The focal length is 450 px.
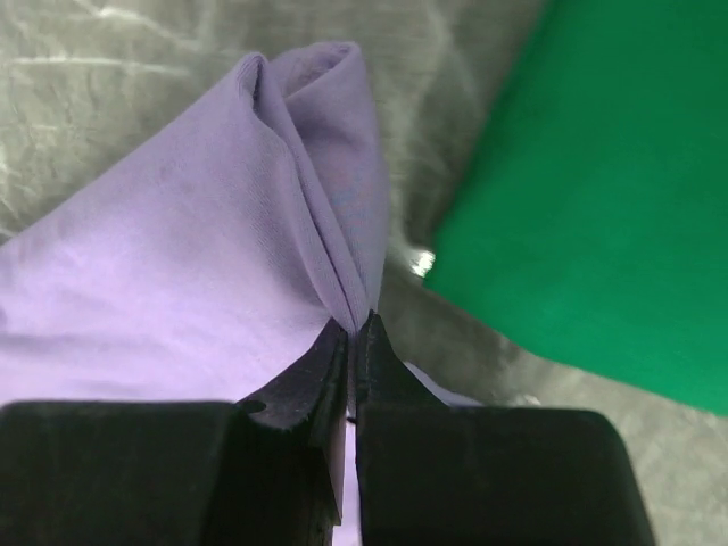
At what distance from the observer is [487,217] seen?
0.460 ft

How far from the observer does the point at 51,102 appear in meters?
0.151

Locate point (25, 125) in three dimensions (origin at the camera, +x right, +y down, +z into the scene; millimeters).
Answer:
(-121, -51, 154)

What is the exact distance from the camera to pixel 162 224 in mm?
157

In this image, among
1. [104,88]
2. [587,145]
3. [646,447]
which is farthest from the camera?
[646,447]

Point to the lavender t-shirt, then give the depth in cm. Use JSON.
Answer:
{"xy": [172, 262], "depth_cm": 16.4}

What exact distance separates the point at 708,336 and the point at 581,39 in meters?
0.102

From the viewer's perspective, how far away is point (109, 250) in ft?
0.533

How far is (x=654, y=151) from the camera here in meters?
0.125

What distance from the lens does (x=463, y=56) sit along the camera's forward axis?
0.500ft

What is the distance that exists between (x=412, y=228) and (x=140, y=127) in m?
0.106

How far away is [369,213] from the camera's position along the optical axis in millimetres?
141

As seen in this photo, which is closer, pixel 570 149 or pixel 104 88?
pixel 570 149

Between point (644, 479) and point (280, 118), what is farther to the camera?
point (644, 479)

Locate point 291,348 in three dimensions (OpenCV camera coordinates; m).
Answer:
(-0.032, 0.030, 0.174)

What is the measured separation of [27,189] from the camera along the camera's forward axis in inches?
6.45

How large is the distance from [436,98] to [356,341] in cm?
9.3

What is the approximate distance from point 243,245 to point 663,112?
0.133 meters
